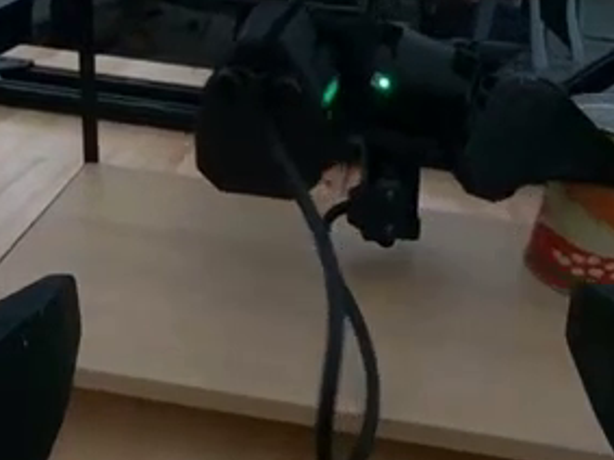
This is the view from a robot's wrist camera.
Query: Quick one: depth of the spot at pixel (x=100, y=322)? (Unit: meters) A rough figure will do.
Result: 0.34 m
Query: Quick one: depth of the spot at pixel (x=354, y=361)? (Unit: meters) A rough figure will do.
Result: 0.34 m
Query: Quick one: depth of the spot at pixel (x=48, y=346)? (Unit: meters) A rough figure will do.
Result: 0.09 m
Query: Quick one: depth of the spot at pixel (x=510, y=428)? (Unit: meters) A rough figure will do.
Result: 0.31 m
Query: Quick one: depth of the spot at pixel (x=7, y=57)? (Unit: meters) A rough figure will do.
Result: 0.72 m
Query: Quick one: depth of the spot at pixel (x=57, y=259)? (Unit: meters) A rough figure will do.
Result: 0.38 m
